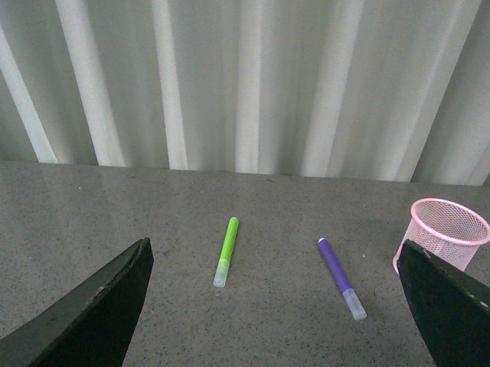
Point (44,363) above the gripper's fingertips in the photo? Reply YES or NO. NO.
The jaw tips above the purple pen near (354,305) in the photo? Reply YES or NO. YES.
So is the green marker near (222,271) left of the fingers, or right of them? Pretty sure it's left.
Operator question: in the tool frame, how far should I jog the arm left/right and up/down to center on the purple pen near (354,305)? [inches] Move 5.0 inches right and 9.6 inches down.
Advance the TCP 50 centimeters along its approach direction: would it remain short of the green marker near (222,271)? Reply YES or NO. NO.
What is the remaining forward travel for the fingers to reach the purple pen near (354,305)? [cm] 17.3 centimeters in the pointing direction.
